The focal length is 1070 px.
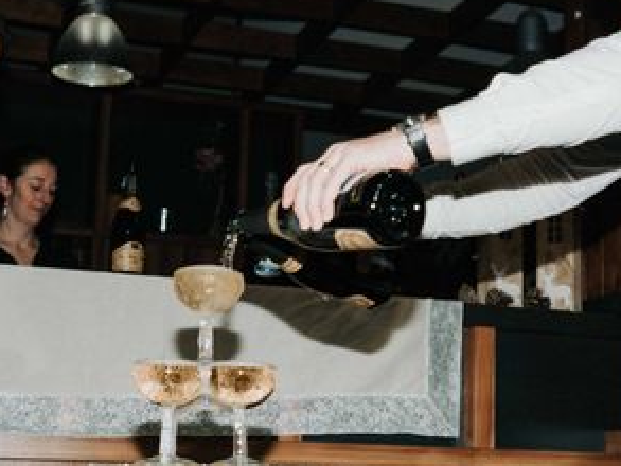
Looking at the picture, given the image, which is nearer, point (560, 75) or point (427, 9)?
point (560, 75)

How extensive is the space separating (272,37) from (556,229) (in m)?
3.49

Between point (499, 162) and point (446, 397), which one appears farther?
point (446, 397)

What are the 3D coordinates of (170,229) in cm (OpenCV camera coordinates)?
(-90, -2, 694)

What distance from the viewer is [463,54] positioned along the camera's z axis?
22.9ft

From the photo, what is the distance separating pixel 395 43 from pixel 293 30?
66 cm

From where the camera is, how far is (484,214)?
1.78 meters

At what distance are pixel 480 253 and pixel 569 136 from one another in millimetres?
2665

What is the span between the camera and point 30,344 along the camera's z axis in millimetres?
2739

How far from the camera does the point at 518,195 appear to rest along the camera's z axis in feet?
5.88

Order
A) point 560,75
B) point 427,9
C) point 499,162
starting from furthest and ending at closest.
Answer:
point 427,9 > point 499,162 > point 560,75

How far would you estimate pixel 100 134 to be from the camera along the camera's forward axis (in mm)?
6816

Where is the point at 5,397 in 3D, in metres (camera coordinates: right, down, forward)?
(-0.77, 0.41, 2.68)

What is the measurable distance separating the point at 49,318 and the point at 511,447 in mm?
1391

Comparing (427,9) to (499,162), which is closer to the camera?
(499,162)

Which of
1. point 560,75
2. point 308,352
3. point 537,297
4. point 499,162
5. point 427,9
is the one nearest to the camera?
point 560,75

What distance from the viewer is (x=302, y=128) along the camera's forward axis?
747 cm

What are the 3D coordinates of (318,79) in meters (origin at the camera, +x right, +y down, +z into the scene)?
(0.06, -1.05, 7.39)

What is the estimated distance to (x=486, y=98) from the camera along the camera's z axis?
1.22 meters

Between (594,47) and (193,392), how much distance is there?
74cm

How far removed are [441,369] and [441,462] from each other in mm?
304

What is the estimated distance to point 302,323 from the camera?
9.69 ft

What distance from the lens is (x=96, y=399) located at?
275 cm
